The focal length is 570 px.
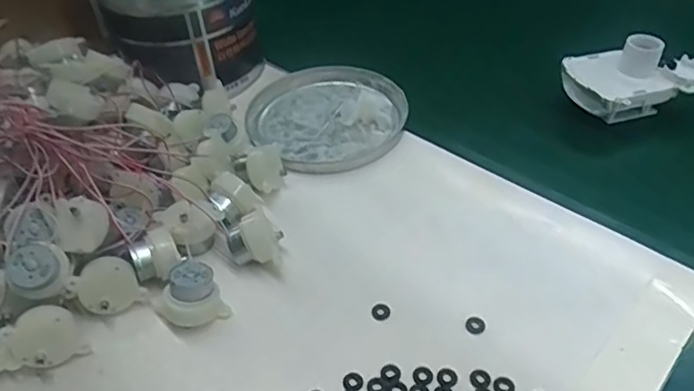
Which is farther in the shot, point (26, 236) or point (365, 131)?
point (365, 131)

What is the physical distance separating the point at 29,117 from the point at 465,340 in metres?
0.285

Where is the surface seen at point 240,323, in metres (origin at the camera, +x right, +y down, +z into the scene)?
(-0.062, 0.074, 0.333)

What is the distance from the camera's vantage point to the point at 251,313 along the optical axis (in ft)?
1.106

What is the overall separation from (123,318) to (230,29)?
0.257 m

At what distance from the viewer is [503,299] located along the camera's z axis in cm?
33.4

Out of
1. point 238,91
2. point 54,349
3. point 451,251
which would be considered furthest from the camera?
point 238,91

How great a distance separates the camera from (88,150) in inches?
13.90

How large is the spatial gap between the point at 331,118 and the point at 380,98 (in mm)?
44

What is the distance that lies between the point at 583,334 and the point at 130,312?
25.9 centimetres

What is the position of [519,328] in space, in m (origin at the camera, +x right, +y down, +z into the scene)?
(0.096, 0.074, 0.318)

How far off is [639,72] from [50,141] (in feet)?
1.406

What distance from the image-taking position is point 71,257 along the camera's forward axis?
33.1 cm

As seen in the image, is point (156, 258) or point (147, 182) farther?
point (147, 182)

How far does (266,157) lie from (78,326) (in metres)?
0.157

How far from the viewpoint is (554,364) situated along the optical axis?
30.2 centimetres

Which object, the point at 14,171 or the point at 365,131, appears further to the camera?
the point at 365,131

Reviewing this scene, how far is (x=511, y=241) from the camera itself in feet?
1.204

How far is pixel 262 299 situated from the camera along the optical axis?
34.2 centimetres

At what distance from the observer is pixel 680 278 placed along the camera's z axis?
34.0 centimetres

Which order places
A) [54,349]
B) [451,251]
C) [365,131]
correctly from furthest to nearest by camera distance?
1. [365,131]
2. [451,251]
3. [54,349]

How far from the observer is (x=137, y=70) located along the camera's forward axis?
1.443 ft

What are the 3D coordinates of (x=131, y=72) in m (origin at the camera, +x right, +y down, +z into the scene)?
(-0.165, -0.094, 0.438)
